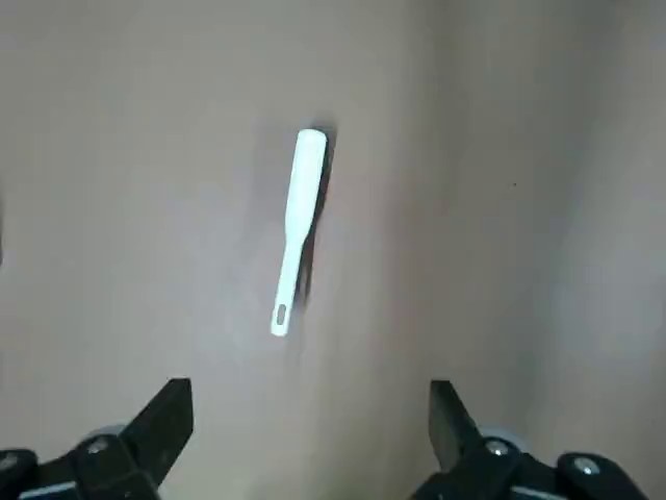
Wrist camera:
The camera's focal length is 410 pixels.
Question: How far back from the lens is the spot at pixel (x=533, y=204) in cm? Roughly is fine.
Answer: ~59 cm

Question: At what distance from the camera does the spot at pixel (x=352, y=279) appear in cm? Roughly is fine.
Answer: ~60 cm

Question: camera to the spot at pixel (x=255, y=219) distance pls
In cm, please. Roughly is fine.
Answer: ~59 cm

